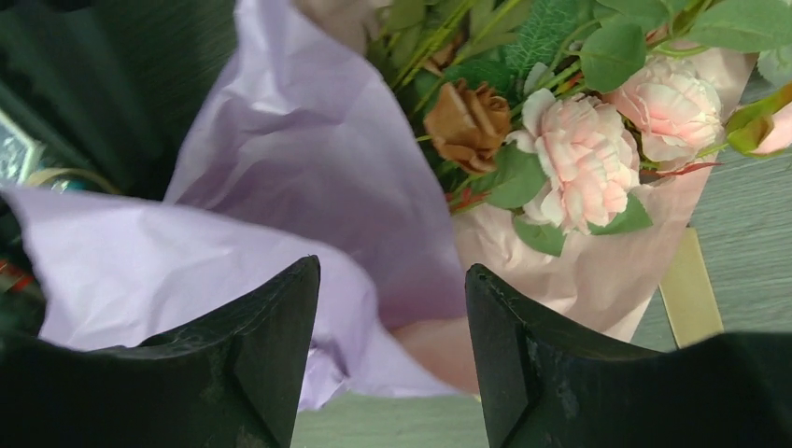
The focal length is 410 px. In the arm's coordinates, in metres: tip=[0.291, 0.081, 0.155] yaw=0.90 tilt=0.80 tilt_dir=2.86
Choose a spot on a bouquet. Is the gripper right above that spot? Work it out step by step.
Bouquet: at (562, 107)
Where the gripper would land: (452, 231)
Error right in the image ≈ 0.057 m
Error up in the image ≈ 0.067 m
Image right, in the arm's axes = (cos(yaw), sin(yaw)) = (cos(0.90), sin(0.90)) = (0.622, 0.783)
Image up, in the arm's axes = (-sin(yaw), cos(yaw)) = (-0.783, 0.622)
Move = error right × image right + error up × image up = 0.057 × (0.622, 0.783) + 0.067 × (-0.783, 0.622) = (-0.017, 0.086) m
Goal = tip + move = (0.291, 0.081) + (-0.017, 0.086) = (0.274, 0.167) m
Length of the move = √((-0.017)² + 0.086²) = 0.088 m
Lined up (within 0.02 m)? 0.088 ≥ 0.02, so no
